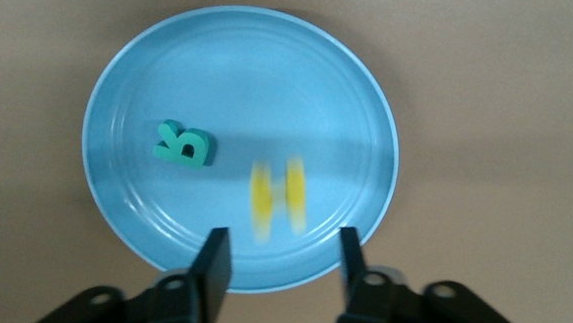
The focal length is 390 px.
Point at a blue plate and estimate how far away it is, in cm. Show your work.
Position in the image: (318, 72)
Endpoints: (90, 100), (393, 195)
Span in pixels = √((393 - 90)² + (195 - 100)²) = 318 px
Real span ≈ 19.5 cm
Distance from the camera = focal length · real span / span in pixels = 390 · 19.5 / 318 = 23.9 cm
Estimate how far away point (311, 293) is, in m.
0.306
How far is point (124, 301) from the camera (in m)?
0.111
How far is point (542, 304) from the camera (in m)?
0.314
